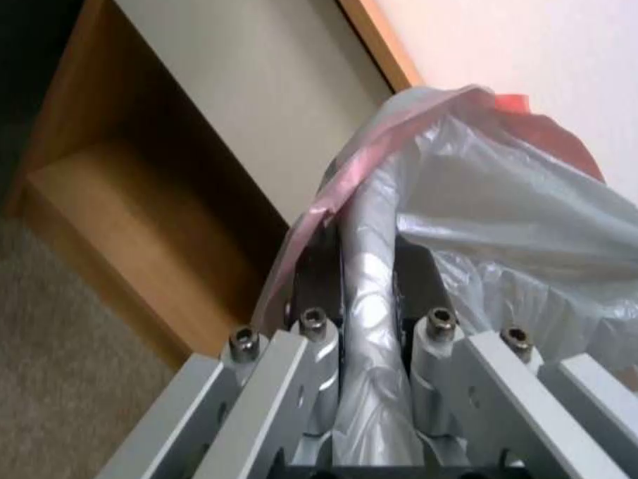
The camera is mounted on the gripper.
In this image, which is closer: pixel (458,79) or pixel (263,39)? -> pixel (263,39)
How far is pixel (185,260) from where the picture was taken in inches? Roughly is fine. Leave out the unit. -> 20
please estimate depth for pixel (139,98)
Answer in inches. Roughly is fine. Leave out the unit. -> 20
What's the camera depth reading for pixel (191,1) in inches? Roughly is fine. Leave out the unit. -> 12
